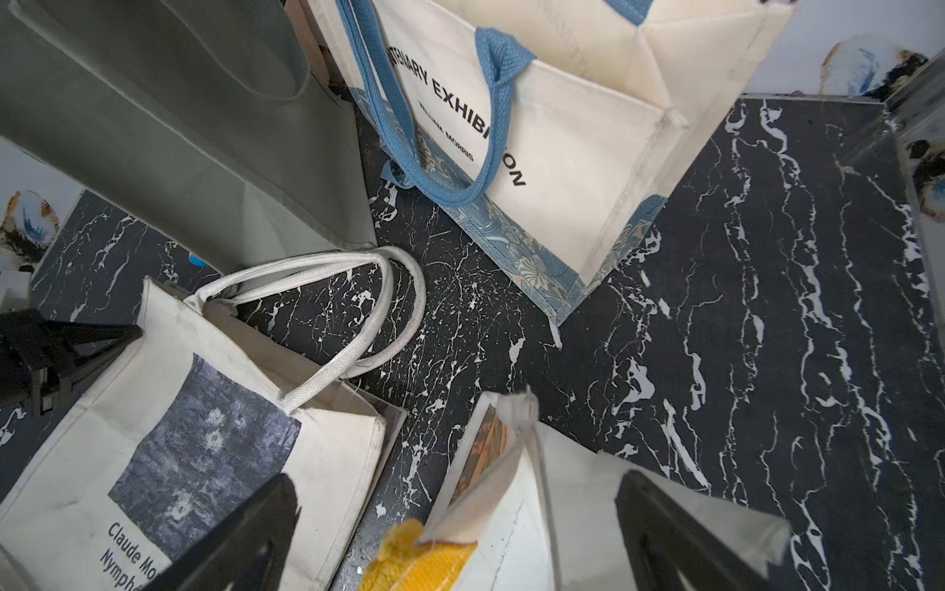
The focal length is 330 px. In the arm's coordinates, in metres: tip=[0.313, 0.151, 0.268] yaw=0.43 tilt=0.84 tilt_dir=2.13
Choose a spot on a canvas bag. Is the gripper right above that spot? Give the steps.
Canvas bag: pixel (211, 411)
Where the gripper would land: (497, 451)
Error right in the image ≈ -0.319 m
Error up in the image ≈ 0.035 m
Image right, in the arm's axes = (cos(yaw), sin(yaw)) = (cos(0.43), sin(0.43)) = (0.909, 0.417)
Image up, in the arm's axes = (-sin(yaw), cos(yaw)) = (-0.417, 0.909)
Move = error right × image right + error up × image up = -0.319 × (0.909, 0.417) + 0.035 × (-0.417, 0.909) = (-0.305, -0.101) m
Target = tip + move = (0.313, 0.151) + (-0.305, -0.101) = (0.008, 0.050) m
Distance to move = √((-0.305)² + (-0.101)²) = 0.321 m
Lined up (within 0.02 m)? 0.321 ≥ 0.02, so no
